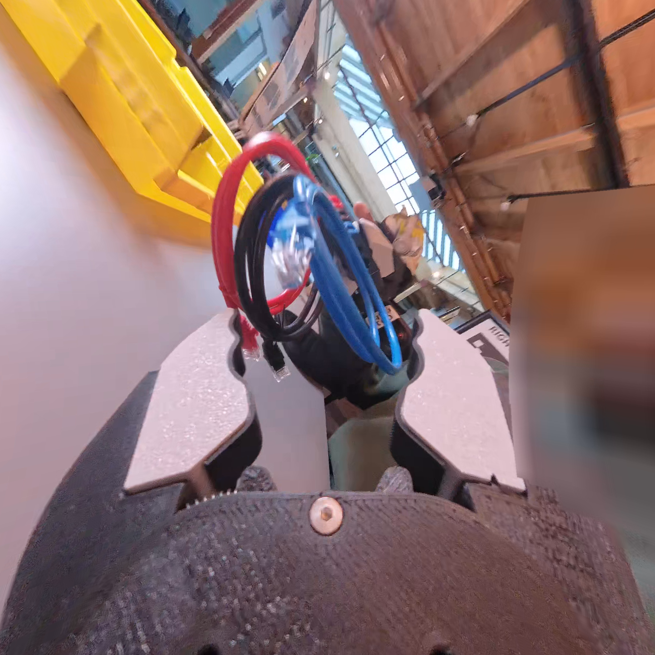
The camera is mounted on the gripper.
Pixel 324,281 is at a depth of 11cm.
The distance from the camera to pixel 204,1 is 381cm.
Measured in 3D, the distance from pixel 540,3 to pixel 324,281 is 393cm.
